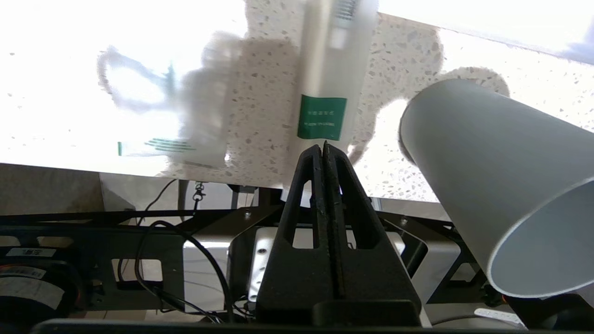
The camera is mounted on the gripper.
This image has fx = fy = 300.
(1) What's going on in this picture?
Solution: A robot's gripper points towards a speckled countertop with a clear packet, a tube-like package with a green label and a pale cylindrical container on it.
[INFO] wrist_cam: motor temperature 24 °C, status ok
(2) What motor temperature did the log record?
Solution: 24 °C
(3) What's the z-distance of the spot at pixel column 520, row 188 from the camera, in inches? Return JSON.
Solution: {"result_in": 4.4}
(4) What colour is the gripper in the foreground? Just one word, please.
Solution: Black
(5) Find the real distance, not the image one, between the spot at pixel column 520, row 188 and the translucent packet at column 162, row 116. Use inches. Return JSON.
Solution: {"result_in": 7.3}
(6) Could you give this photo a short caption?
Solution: A black gripper hovers at the edge of a speckled surface holding a few pale items.
